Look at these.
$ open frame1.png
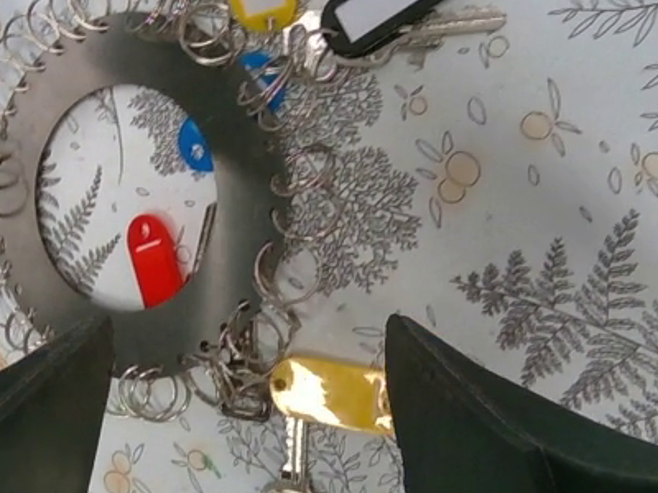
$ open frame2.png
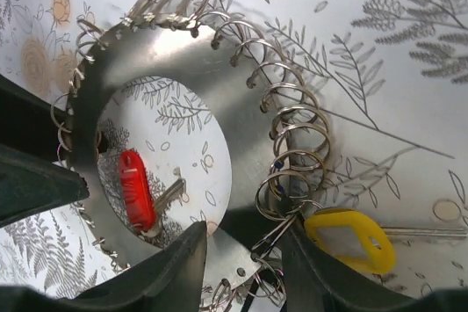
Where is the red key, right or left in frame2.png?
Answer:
left
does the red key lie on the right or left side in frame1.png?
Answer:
left
